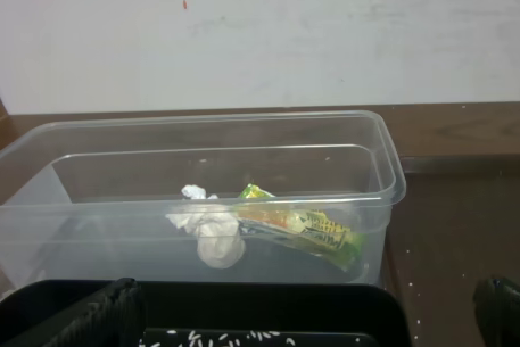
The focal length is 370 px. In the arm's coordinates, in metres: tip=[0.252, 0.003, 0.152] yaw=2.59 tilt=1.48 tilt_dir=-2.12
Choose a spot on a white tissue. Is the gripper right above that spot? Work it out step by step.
White tissue: pixel (207, 221)
Where the gripper would land: below the picture
Offset right in the picture ≈ -0.066 m
Offset up in the picture ≈ 0.122 m
Picture right, in the arm's axes = (cos(yaw), sin(yaw)) = (cos(2.59), sin(2.59)) = (-0.852, 0.524)
Picture up, in the arm's axes = (-sin(yaw), cos(yaw)) = (-0.524, -0.852)
Move = offset right × picture right + offset up × picture up = -0.066 × (-0.852, 0.524) + 0.122 × (-0.524, -0.852) = (-0.008, -0.139) m
Target = tip + move = (0.252, 0.003) + (-0.008, -0.139) = (0.244, -0.136) m
Distance to move = √((-0.008)² + (-0.139)²) = 0.139 m
Lined up (within 0.02 m)? 0.139 ≥ 0.02, so no
